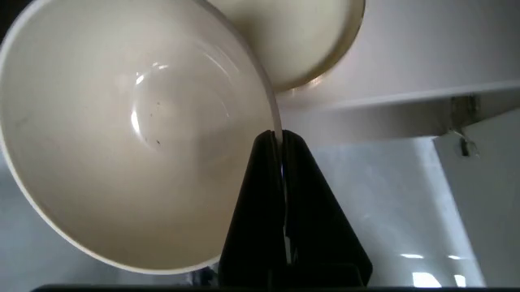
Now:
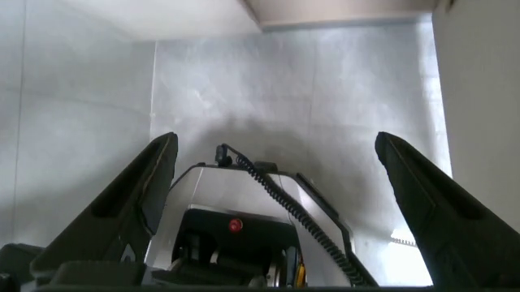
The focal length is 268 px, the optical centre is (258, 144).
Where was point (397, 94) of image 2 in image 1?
[407, 216]
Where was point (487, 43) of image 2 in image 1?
out of view
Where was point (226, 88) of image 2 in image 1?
hidden
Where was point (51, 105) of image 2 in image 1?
out of view
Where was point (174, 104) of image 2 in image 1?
hidden
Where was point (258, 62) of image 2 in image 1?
hidden
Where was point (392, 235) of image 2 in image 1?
out of view
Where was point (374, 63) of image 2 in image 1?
[373, 179]
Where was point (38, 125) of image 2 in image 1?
out of view
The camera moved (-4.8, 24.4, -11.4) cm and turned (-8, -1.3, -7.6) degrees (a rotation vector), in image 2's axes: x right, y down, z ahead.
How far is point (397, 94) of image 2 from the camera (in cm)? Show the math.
In image 1: (407, 216)
Lens distortion: small
Without the rotation = (407, 216) rotated by (8, 1.3, 7.6) degrees = (402, 197)
Parallax in y = 197 - 94 = 103 px
Pixels from centre = 197 - 144 = 53 px
Depth = (focal length * move down - pixels from centre * move ahead) / parallax = (268 * 24.4 - 53 * (-11.4)) / 103 = (6539.2 - (-604.2)) / 103 = 7143.4 / 103 = 69.4 cm
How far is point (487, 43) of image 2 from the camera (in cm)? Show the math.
In image 1: out of view, so can't triangulate
Depth by eye: about 35.1 cm
